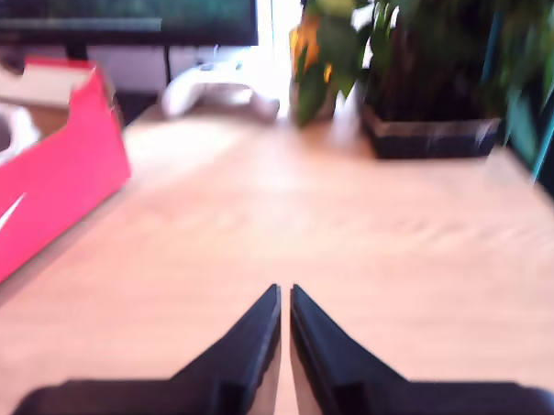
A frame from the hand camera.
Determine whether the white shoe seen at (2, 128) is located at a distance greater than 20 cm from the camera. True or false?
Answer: true
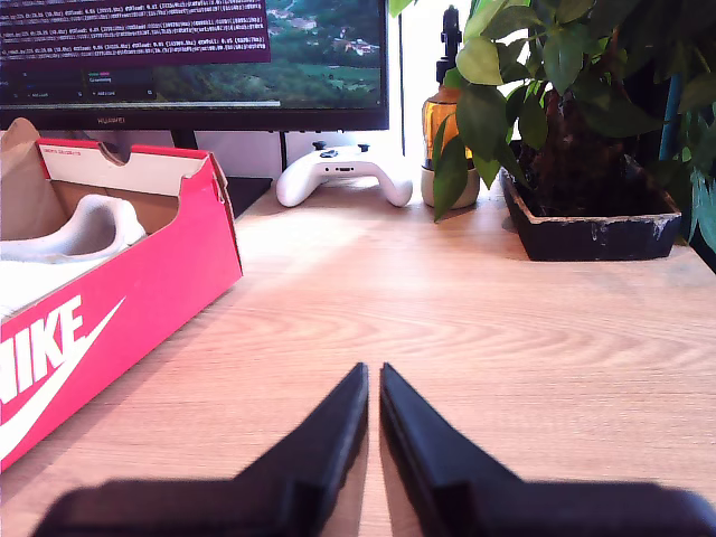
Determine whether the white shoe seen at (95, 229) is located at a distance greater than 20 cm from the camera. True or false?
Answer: true
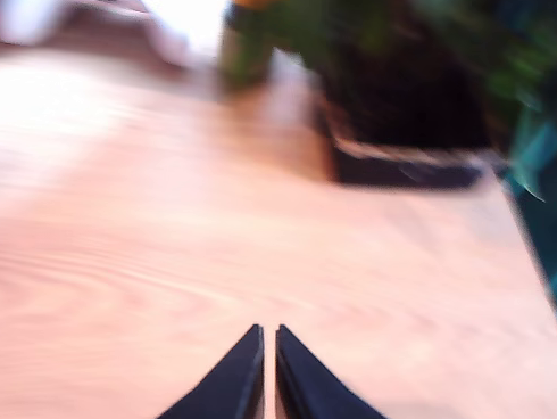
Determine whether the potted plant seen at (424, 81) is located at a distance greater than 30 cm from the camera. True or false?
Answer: true
